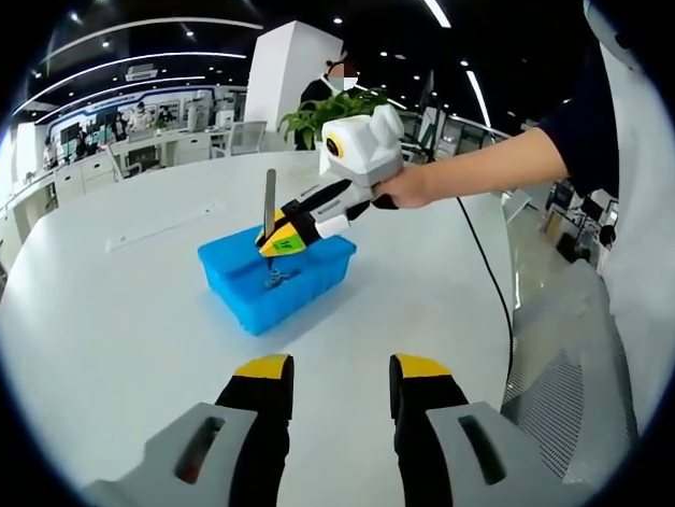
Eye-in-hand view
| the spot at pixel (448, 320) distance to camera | 27 cm |
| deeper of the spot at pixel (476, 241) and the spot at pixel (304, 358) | The spot at pixel (476, 241) |
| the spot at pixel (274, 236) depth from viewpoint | 23 cm |
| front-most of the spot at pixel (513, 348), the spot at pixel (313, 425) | The spot at pixel (313, 425) |
